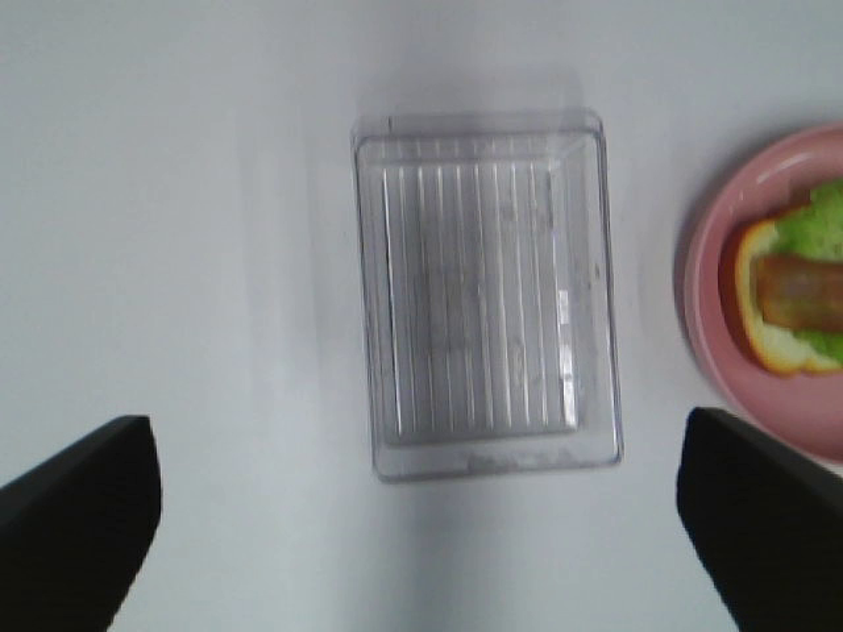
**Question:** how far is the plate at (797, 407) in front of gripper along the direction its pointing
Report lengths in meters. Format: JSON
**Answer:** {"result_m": 0.242}

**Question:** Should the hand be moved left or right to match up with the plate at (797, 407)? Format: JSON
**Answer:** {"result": "right"}

